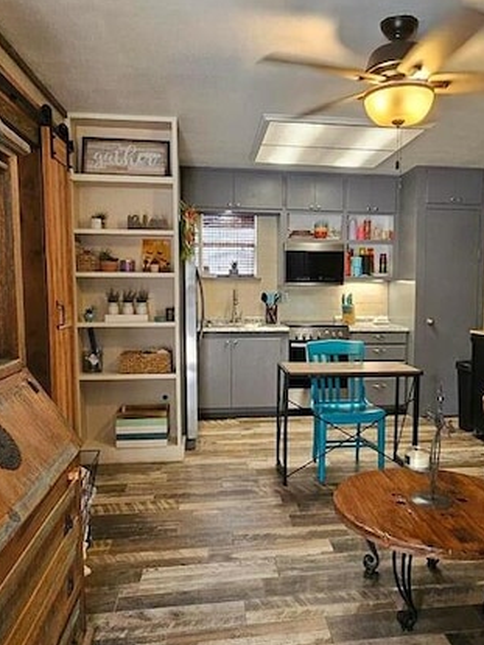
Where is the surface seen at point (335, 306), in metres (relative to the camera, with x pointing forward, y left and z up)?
(5.73, -1.10, 0.18)

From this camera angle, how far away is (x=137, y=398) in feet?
13.8

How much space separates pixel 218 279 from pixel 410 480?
3.73 metres

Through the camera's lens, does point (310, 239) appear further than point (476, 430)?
Yes

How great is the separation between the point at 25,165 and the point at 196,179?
7.81 ft

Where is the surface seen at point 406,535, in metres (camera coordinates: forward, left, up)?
(1.73, -0.59, -0.75)

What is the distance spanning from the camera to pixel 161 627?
2046 mm

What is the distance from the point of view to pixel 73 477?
179 cm

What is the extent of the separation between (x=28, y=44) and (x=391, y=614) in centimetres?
320

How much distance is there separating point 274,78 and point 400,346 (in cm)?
322

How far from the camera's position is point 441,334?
504 cm

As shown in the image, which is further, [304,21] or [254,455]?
[254,455]

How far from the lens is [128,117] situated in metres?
3.80

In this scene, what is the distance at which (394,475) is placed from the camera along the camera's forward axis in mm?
2266

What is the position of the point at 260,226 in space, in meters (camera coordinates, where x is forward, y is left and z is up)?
(5.58, -0.24, 1.05)

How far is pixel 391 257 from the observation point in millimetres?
5582

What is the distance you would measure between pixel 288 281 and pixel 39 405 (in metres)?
3.89

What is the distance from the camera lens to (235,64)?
2.77 metres

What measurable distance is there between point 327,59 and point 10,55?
1.65 metres

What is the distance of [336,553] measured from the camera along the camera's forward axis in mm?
2546

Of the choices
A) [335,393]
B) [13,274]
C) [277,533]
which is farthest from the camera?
[335,393]

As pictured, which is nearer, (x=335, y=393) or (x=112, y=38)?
(x=112, y=38)

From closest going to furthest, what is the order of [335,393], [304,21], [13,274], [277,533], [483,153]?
1. [13,274]
2. [304,21]
3. [277,533]
4. [335,393]
5. [483,153]
